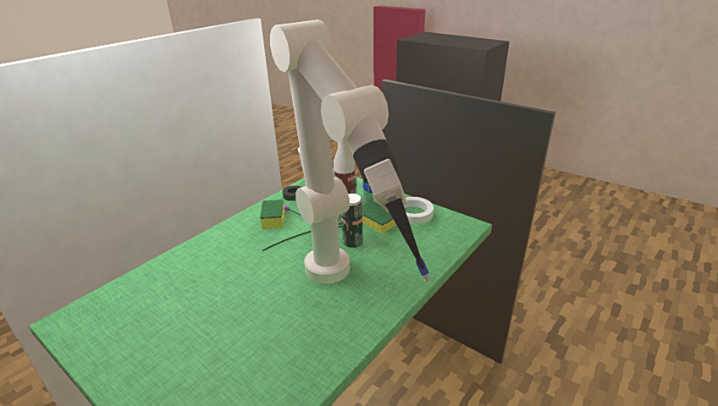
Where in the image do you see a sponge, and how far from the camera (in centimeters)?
(377, 217), 120.1 centimeters

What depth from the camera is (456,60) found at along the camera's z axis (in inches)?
88.51

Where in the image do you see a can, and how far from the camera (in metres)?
[353,222], 1.097 metres

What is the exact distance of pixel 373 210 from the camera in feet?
4.051

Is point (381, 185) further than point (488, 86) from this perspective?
No

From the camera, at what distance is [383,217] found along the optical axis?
1.200 m

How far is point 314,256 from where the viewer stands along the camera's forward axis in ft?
3.370

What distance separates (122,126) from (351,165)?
25.00 inches

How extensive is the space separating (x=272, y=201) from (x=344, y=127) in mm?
594

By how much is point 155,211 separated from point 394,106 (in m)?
0.914

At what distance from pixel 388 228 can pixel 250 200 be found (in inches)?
26.92

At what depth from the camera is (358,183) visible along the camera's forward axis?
143.4 cm

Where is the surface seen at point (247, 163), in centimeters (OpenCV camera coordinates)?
(-40.2, -14.2, 161.0)

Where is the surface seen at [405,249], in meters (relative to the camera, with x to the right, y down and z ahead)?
(0.119, 0.119, 1.129)

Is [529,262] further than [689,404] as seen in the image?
Yes

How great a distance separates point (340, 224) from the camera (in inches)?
48.54

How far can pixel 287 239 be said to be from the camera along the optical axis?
3.853 ft

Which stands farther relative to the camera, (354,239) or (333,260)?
(354,239)

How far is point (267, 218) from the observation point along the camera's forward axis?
120.7 cm
